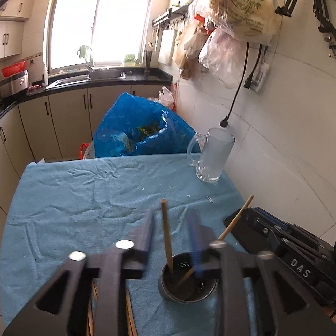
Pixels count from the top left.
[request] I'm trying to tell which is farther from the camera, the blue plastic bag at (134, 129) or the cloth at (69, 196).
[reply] blue plastic bag
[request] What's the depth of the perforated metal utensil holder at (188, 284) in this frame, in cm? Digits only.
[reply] 22.6
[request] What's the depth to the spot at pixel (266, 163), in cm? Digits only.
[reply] 46.7
